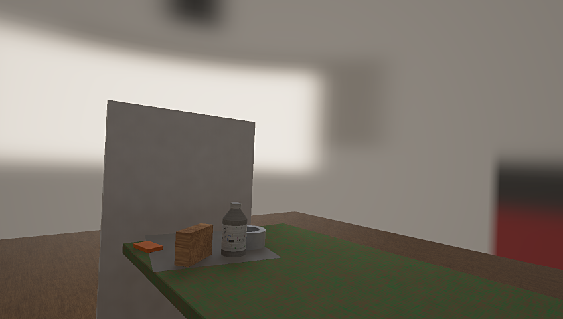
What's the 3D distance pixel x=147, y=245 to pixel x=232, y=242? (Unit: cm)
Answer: 24.2
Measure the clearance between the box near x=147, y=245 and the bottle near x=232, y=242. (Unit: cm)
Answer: 16.2
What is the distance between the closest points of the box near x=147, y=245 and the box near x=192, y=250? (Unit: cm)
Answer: 10.3
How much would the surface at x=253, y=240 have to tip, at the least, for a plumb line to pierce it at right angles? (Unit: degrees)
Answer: 90
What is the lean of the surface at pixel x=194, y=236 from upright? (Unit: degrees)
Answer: 1
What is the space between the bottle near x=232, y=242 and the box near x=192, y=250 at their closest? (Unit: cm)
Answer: 2.4
